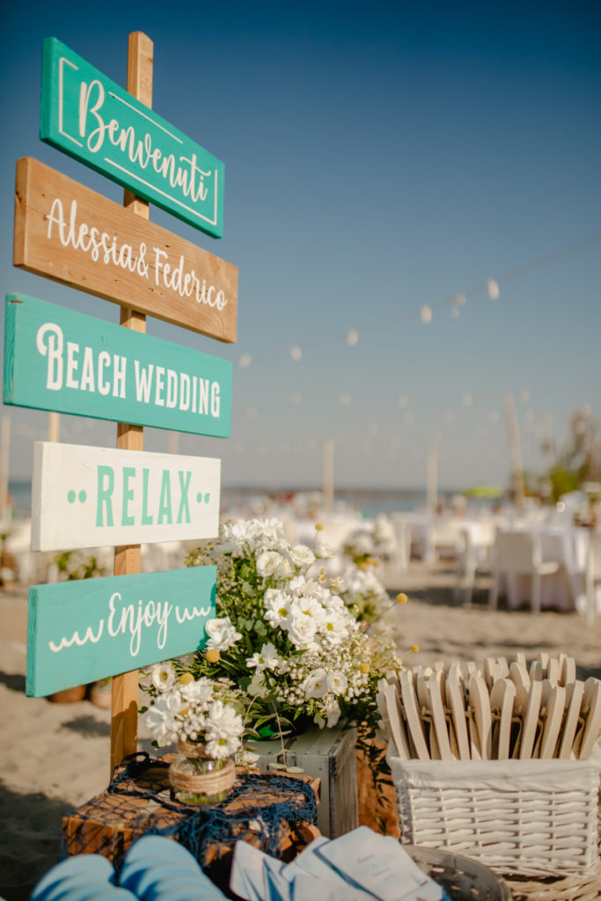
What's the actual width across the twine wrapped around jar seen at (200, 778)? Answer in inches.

3.6 inches

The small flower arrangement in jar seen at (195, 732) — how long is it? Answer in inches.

Roughly 8.5 inches at its longest.

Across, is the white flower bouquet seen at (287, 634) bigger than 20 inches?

no

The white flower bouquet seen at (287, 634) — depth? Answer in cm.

Depth: 155.6 centimetres.

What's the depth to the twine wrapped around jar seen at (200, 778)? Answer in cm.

Somewhere near 125.5 centimetres.

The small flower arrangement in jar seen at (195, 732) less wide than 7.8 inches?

yes

